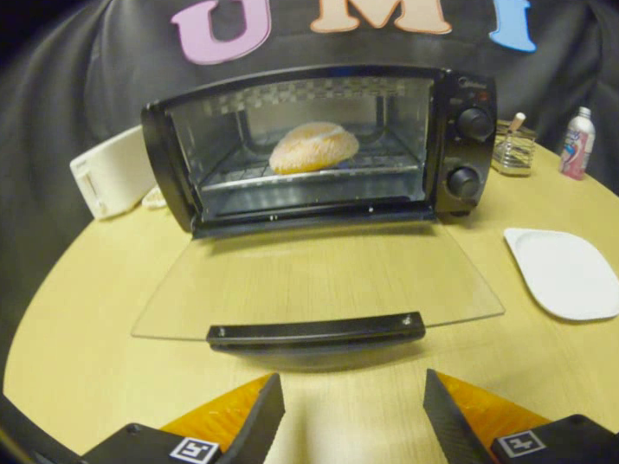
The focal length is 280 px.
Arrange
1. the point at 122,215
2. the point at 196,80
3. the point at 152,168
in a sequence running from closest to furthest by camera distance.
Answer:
the point at 152,168 → the point at 122,215 → the point at 196,80

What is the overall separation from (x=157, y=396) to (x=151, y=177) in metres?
0.507

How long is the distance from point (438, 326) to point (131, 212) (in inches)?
21.74

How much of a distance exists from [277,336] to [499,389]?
0.166 meters

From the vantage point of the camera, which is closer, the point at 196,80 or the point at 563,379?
the point at 563,379

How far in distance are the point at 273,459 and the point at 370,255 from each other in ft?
0.739

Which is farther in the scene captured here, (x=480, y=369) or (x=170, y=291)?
(x=170, y=291)

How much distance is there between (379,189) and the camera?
30.7cm

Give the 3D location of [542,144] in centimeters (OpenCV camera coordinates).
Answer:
(71.0, -36.3, 63.6)

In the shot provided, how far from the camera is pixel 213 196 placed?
1.032 ft

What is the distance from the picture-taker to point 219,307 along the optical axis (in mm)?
253

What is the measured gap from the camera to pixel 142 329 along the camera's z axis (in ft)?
0.804

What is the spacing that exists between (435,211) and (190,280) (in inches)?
10.97

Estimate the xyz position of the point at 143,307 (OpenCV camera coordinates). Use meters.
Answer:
(-0.191, 0.088, 0.270)

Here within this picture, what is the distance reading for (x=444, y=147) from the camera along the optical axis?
23.8 cm

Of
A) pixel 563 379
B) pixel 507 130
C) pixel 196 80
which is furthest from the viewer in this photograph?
pixel 196 80

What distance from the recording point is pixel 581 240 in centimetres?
22.3

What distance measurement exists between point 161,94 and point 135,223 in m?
0.498

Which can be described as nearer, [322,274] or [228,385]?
[228,385]

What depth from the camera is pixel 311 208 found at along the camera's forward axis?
298mm

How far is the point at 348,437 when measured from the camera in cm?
13.7

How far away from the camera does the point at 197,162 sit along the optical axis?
0.968ft

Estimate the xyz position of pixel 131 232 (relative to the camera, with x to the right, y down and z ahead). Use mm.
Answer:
(-302, -11, 411)
